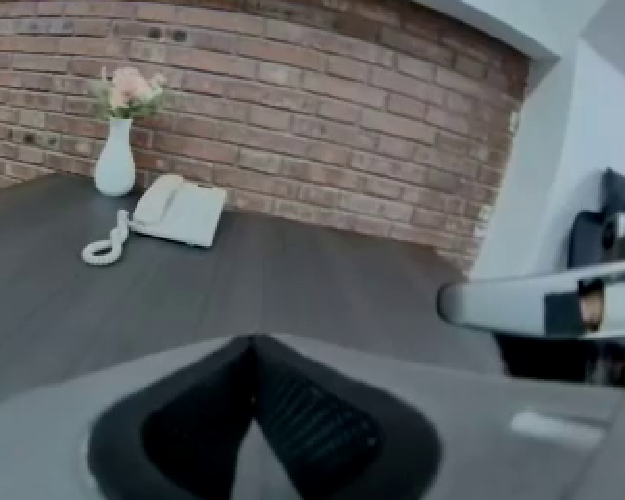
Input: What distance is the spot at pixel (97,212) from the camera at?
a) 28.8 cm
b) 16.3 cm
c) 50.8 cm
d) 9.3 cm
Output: c)
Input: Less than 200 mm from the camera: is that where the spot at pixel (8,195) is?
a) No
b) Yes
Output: a)
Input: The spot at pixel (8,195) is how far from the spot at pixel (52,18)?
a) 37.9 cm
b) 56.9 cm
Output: b)
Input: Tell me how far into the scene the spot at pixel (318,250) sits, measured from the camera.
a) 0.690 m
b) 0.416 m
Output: a)
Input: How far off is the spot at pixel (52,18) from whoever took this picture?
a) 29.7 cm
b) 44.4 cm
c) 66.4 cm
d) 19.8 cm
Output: b)
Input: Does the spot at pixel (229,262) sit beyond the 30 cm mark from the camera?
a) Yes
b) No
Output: a)
